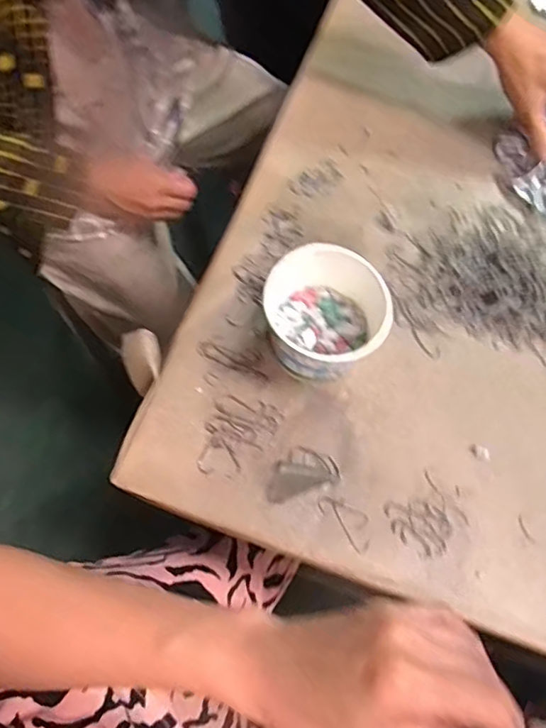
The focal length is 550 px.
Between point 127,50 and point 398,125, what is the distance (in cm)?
30.6

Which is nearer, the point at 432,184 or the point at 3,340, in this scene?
the point at 432,184

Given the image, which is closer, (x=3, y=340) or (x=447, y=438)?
(x=447, y=438)

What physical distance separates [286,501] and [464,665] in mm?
192

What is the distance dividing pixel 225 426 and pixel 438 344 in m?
0.198

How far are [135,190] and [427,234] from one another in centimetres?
30.9

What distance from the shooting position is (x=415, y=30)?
514mm

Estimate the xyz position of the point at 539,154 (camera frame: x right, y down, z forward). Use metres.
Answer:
(0.262, -0.206, 0.538)

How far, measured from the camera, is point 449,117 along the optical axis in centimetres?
57.3

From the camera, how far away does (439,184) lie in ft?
1.790

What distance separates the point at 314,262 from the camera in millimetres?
429

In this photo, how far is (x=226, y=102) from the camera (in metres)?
0.730

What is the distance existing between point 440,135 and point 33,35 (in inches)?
15.84

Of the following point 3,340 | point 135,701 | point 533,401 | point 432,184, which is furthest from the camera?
point 3,340

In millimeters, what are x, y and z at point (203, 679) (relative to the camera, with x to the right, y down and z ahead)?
(-35, 158, 274)

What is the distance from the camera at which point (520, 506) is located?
1.423 feet

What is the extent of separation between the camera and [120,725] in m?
0.355

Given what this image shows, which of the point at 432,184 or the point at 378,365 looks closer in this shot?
the point at 378,365

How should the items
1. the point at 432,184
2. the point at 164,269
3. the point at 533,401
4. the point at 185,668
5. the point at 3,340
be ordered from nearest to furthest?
the point at 185,668 < the point at 533,401 < the point at 432,184 < the point at 164,269 < the point at 3,340

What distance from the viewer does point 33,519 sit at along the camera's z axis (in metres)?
1.186

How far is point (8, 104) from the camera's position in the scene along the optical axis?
53.1 centimetres

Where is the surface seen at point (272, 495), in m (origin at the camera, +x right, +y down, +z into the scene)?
(0.000, 0.103, 0.428)

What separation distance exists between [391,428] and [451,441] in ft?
0.163
